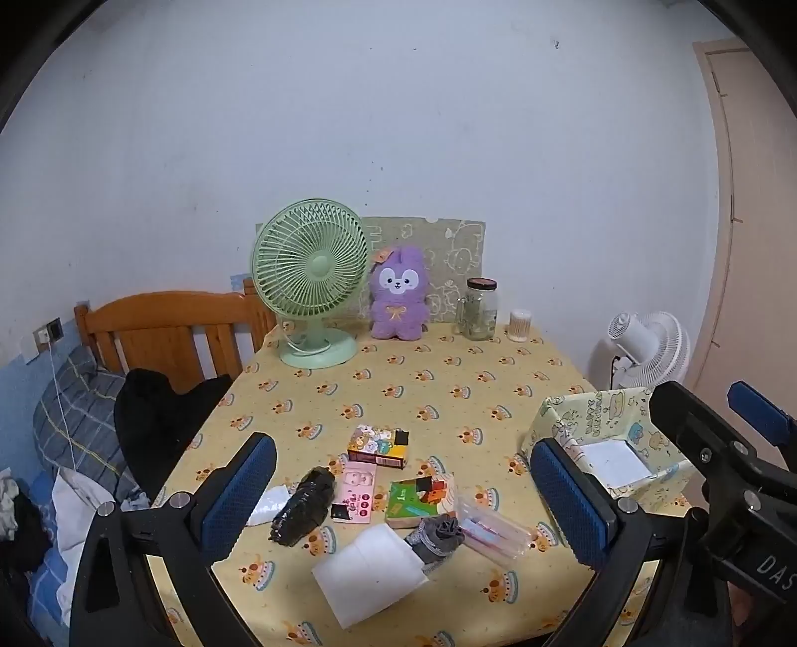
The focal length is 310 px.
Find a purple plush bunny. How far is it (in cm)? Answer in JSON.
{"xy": [398, 296], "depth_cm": 69.5}
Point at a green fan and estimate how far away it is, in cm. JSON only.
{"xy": [311, 278], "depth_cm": 48.2}
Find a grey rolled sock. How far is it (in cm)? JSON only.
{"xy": [436, 535], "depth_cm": 22.5}
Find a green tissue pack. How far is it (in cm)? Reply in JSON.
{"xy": [418, 497], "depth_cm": 28.9}
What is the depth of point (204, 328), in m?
0.785
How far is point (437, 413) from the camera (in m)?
0.473
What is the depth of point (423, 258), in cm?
76.2
